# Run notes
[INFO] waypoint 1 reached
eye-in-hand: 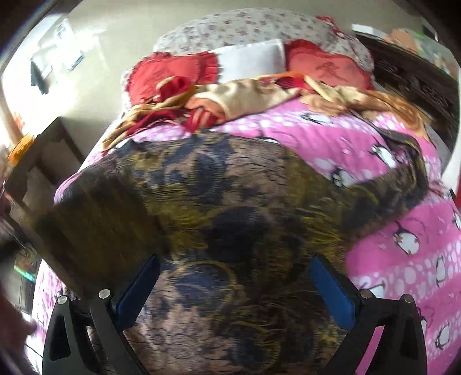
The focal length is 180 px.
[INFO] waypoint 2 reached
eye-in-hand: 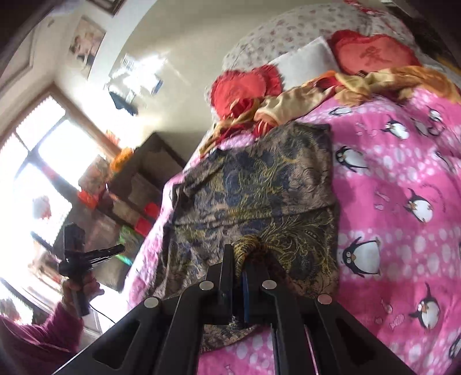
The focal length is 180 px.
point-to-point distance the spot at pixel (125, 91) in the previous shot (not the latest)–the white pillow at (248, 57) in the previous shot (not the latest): 59.6 centimetres
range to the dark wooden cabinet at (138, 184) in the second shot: 223.9 centimetres
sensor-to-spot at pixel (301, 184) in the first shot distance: 16.5 centimetres
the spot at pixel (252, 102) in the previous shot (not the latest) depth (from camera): 27.2 centimetres
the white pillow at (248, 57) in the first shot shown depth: 49.0 centimetres
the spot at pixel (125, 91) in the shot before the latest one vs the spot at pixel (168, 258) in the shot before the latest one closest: The spot at pixel (168, 258) in the shot before the latest one
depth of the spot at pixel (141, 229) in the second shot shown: 161.9 centimetres
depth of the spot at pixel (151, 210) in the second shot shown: 168.8 centimetres
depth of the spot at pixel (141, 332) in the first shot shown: 14.5 centimetres
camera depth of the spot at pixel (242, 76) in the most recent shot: 68.6 centimetres
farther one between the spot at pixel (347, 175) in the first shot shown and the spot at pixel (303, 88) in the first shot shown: The spot at pixel (303, 88) in the first shot shown
